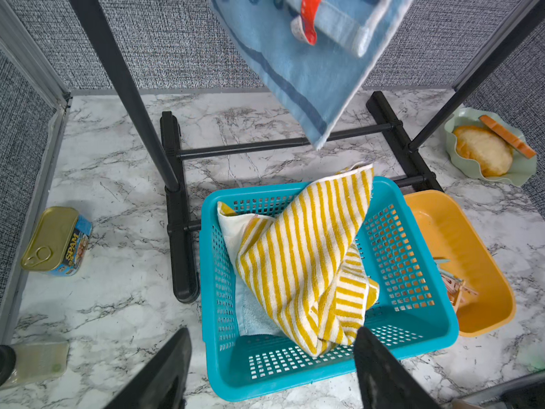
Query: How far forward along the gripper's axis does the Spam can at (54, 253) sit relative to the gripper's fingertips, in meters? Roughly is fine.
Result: About 0.21 m
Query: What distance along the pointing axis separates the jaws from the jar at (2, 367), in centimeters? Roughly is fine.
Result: About 8 cm
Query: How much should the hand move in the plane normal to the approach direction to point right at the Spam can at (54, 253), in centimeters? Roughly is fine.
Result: 32 cm to the left, 12 cm down
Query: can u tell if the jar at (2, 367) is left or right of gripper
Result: Left
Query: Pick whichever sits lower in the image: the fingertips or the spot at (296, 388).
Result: The spot at (296, 388)
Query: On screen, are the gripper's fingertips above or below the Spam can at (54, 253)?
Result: Below
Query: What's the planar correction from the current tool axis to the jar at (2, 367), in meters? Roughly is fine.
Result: 0.27 m to the left, 0.15 m down
